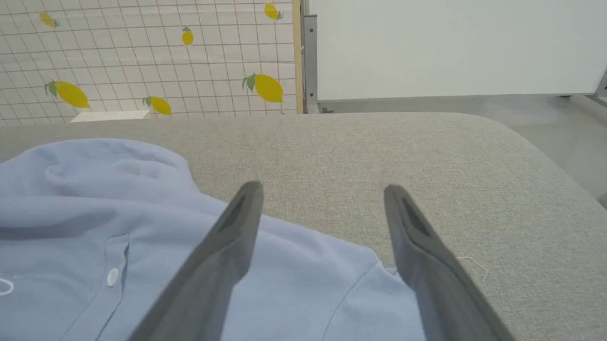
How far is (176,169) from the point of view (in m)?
0.31

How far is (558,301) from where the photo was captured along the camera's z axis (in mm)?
216

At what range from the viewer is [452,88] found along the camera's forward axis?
1.14 metres

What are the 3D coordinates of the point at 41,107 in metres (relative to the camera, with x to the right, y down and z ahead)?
(-0.802, -0.194, 0.941)

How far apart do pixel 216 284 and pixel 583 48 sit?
1501mm

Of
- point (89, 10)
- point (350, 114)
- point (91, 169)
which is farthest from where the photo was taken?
point (89, 10)

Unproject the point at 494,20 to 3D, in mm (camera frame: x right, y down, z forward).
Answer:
(641, -503, 993)

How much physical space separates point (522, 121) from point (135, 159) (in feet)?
4.15

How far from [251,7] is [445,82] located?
74.5 centimetres

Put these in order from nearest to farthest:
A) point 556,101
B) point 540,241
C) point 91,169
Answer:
point 540,241 < point 91,169 < point 556,101

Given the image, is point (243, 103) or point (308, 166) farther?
point (243, 103)

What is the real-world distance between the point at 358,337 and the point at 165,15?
0.89 metres

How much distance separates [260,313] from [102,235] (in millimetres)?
136

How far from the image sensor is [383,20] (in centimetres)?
98.7

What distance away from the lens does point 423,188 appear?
308 millimetres

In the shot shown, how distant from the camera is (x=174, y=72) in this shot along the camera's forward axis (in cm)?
89.2

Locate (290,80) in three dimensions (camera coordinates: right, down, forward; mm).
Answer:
(-36, -268, 916)

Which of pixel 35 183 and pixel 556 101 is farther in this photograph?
pixel 556 101

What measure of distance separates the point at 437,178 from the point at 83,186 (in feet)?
1.11

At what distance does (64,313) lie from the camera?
8.17 inches

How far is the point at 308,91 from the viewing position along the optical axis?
1.10m

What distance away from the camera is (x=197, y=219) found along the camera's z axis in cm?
24.0
